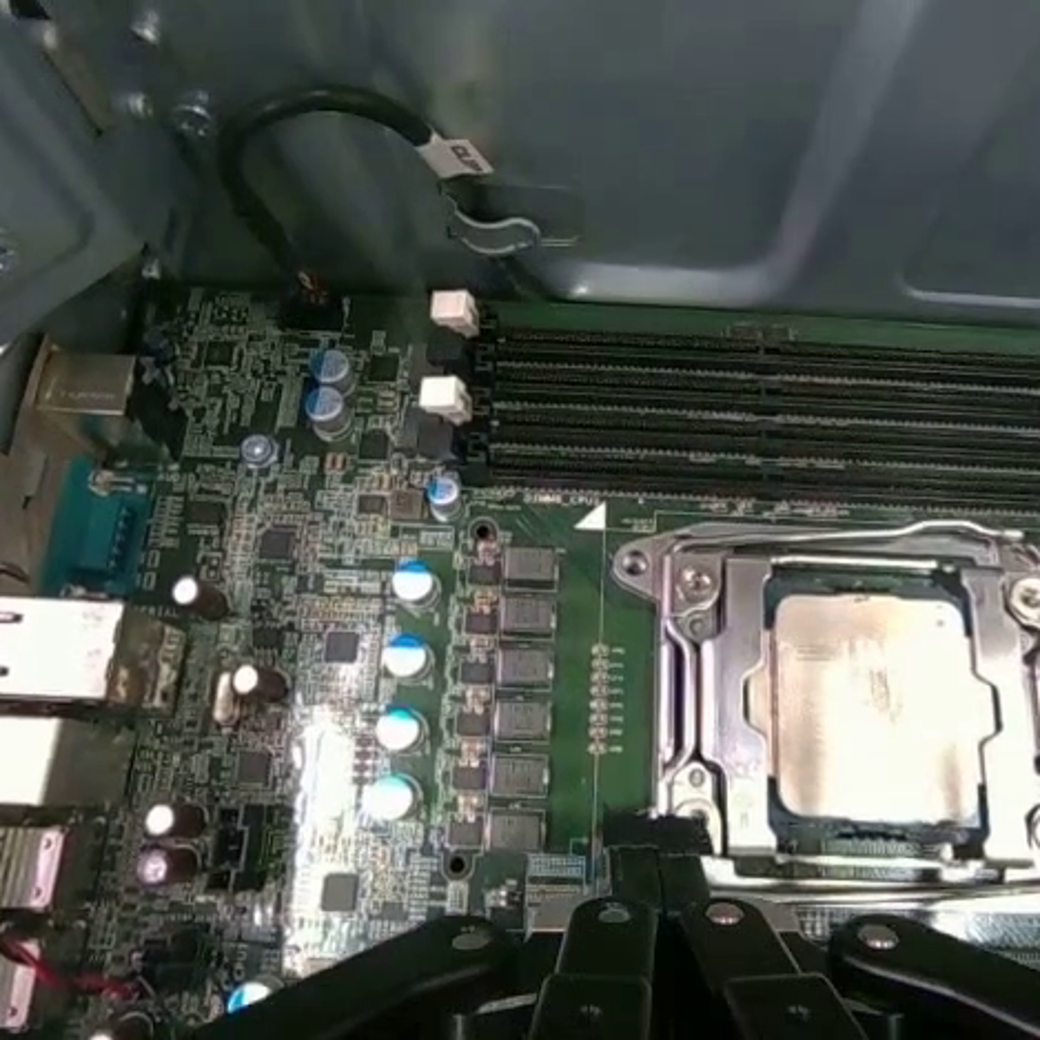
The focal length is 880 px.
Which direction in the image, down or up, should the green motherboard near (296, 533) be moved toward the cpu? down
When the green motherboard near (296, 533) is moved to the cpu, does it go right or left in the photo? right
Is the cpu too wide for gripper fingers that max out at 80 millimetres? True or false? False
